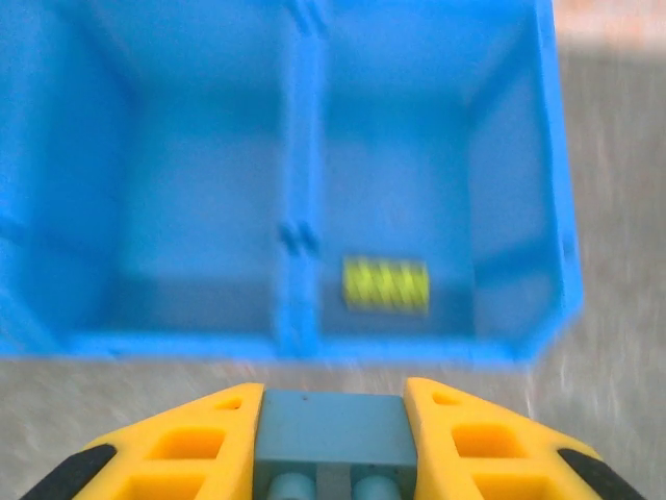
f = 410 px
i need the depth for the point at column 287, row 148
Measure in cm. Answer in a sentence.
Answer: The distance between the lens and the point at column 287, row 148 is 22.4cm.
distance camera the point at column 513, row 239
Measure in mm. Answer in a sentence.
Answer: The range from the camera to the point at column 513, row 239 is 266mm.
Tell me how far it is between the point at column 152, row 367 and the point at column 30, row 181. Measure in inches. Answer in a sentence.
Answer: Measured point to point, the point at column 152, row 367 and the point at column 30, row 181 are 6.0in apart.
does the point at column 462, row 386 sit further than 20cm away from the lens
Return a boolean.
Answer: True
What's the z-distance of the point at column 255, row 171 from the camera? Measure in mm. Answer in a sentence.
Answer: Seen from the camera, the point at column 255, row 171 lies at a depth of 335mm.
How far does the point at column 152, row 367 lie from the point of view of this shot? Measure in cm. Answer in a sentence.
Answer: The distance between the lens and the point at column 152, row 367 is 30.3cm.
